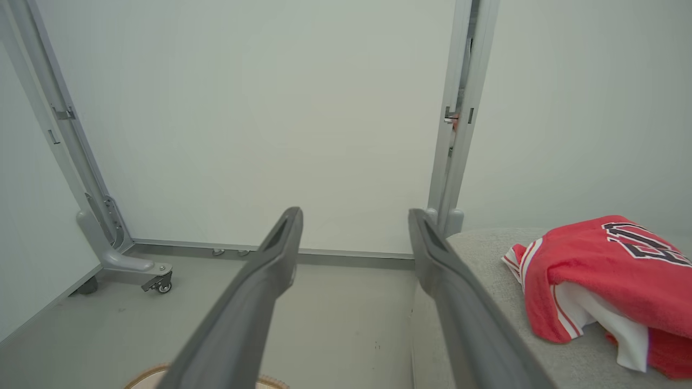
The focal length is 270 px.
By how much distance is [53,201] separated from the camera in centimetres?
60.4

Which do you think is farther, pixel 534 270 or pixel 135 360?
pixel 135 360

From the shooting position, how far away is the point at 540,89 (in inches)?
21.74

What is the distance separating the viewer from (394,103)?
59.7 cm

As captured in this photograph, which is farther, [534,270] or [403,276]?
[403,276]

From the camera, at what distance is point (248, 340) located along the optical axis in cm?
6.3

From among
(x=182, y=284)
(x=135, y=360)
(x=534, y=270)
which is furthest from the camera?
(x=182, y=284)

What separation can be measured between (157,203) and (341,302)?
61.8 centimetres

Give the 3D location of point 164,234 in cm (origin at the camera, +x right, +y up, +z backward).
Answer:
(-57.7, -12.7, -83.2)

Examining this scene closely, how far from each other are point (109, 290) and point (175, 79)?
0.649m

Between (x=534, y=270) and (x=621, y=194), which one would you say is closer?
(x=534, y=270)

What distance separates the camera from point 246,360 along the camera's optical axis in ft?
0.200

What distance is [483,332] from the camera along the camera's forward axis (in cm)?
6.1

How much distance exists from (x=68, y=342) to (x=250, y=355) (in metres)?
0.911

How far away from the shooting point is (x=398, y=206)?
27.94 inches

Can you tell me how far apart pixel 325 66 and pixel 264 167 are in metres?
0.294

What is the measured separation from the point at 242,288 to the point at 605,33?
771mm

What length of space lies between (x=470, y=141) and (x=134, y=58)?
81.1cm

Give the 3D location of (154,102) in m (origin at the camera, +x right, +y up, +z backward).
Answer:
(-0.474, 0.230, -0.645)

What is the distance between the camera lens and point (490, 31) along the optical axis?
1.702 ft

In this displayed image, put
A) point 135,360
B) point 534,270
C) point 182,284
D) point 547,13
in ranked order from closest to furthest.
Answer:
point 534,270 → point 547,13 → point 135,360 → point 182,284

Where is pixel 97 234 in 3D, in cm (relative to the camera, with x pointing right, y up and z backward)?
(-67.9, -10.7, -70.0)

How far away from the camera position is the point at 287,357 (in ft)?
1.910
